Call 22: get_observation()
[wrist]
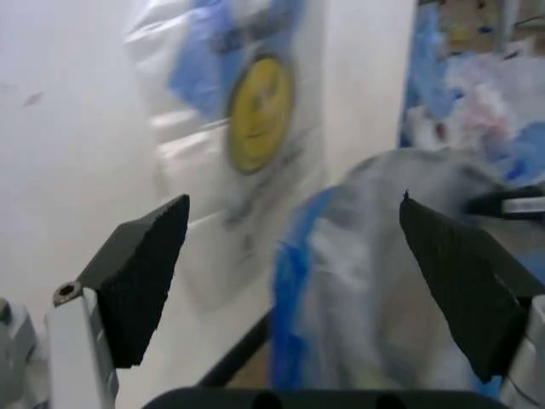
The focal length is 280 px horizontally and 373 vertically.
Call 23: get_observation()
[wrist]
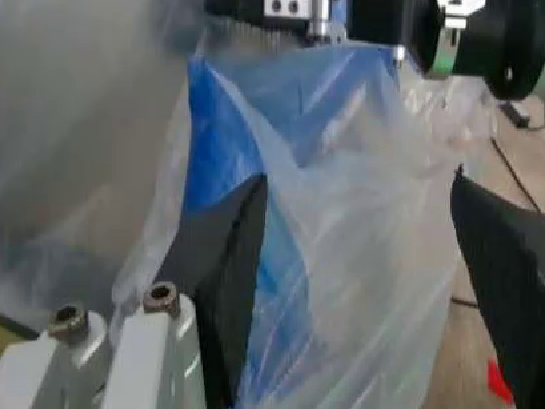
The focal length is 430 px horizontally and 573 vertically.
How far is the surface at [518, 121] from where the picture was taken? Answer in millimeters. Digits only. 1275
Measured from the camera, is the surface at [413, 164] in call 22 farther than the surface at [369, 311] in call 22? yep
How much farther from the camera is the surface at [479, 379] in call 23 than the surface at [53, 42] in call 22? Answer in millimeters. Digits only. 404
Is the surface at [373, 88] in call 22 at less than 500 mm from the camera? nope
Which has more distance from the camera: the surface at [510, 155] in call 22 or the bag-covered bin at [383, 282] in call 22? surface at [510, 155] in call 22
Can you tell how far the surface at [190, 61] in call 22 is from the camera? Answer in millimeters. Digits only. 301
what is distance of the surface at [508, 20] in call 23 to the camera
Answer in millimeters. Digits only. 243
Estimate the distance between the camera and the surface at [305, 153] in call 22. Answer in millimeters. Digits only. 497
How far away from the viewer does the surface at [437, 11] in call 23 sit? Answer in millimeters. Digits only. 240
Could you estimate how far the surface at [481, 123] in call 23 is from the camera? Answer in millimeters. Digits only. 1117
